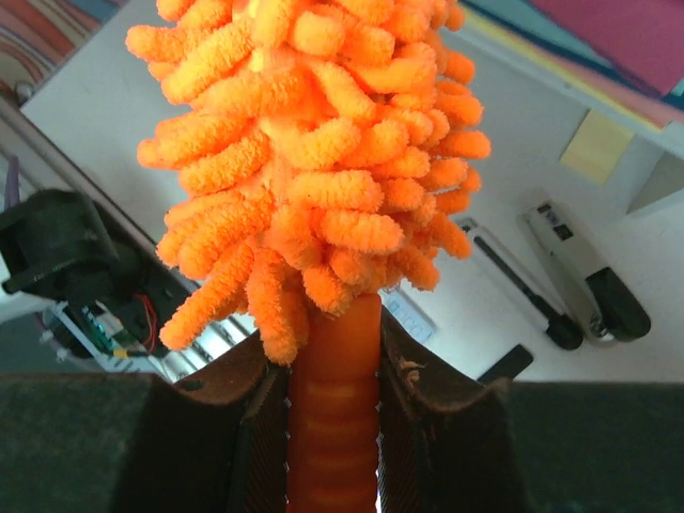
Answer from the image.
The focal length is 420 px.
What's the range from the camera to pixel [263, 246]? Round it. Don't use digits.
Ten centimetres.
Depth estimate for pixel [518, 48], please. Round it. Don't use digits.
Thirty-four centimetres.
How far is it from pixel [93, 87] over to pixel [159, 87]? Round it. Don't use digits.
Nine centimetres.
Taking pixel [657, 309] as the reference, how far behind it is pixel [93, 87] in depth? Round it. Don't use digits.
Ten centimetres.
What's the distance to pixel [628, 355] from the camera position? Round it. Don't use digits.
Forty-one centimetres.
how far away is pixel [525, 267] from pixel [657, 309]
Round it. Don't use digits.
Thirteen centimetres.
Find the distance between pixel [159, 87] and the camera. Round it. Don't use digits.
Fifty centimetres.
What's the camera's distance to pixel [525, 267]? Round it. Don't use digits.
Forty-three centimetres.
